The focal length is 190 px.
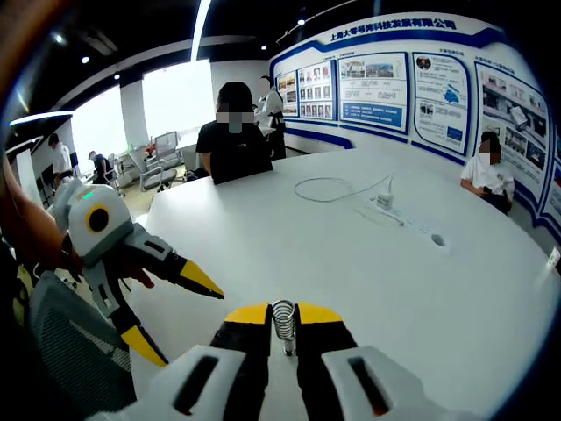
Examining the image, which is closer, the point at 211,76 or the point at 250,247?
the point at 250,247

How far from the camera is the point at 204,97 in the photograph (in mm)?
3357

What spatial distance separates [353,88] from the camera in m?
2.03

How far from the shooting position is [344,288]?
0.24 meters

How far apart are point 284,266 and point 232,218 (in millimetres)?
188

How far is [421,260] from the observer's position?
261mm

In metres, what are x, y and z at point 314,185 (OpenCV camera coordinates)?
(0.091, -0.092, 0.544)

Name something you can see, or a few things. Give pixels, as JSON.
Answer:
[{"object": "spring", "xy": [282, 320]}]

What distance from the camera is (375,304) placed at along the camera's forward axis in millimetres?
209

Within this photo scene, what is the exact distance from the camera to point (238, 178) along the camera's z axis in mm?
637

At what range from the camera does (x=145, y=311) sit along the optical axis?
19.9 centimetres

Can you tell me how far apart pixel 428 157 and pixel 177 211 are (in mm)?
2283

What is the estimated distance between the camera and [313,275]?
266 millimetres

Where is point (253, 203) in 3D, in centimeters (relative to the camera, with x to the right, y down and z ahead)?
(-7.7, -3.1, 46.7)

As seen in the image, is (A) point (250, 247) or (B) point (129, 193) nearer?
(A) point (250, 247)

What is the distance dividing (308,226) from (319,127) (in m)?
3.22

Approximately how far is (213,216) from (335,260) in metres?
0.30

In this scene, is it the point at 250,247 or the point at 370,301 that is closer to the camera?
the point at 370,301
